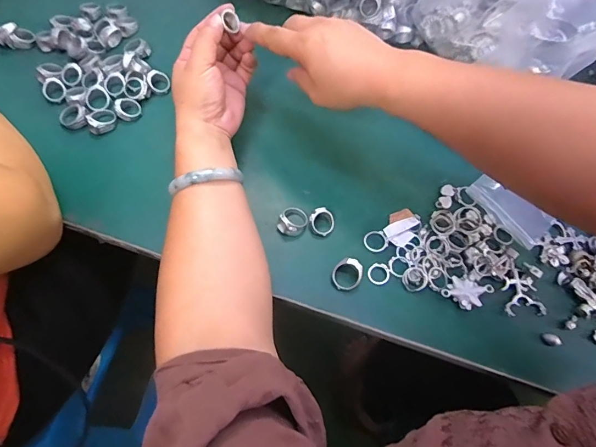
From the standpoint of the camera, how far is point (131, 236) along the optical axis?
0.366 metres

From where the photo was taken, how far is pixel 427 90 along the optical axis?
294 mm

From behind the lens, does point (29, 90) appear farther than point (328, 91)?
Yes

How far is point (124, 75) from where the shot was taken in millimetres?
427

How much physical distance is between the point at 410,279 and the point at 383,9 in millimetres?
325

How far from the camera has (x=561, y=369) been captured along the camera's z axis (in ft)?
1.158

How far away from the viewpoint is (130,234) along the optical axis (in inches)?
14.40

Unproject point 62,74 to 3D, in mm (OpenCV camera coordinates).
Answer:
(-262, -166, 417)

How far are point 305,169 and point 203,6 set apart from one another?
0.292 metres

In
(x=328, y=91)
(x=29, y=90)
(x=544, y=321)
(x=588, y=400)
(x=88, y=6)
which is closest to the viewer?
(x=588, y=400)

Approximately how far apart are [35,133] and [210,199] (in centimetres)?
22.3

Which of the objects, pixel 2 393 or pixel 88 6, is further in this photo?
pixel 88 6

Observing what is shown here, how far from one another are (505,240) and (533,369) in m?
0.118

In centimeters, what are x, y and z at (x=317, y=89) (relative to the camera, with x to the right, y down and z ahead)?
(1.6, -11.4, 33.6)

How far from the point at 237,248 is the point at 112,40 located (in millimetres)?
322

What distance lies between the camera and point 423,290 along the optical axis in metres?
0.367

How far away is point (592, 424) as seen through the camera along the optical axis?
24.8 centimetres

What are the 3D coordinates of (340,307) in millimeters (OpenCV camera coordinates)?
(38, 76, 359)

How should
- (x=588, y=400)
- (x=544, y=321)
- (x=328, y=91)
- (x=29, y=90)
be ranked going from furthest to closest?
(x=29, y=90) → (x=544, y=321) → (x=328, y=91) → (x=588, y=400)

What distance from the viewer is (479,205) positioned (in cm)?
40.4

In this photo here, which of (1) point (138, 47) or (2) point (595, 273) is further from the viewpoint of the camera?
(1) point (138, 47)

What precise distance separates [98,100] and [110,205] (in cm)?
12.9

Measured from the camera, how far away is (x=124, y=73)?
428 millimetres
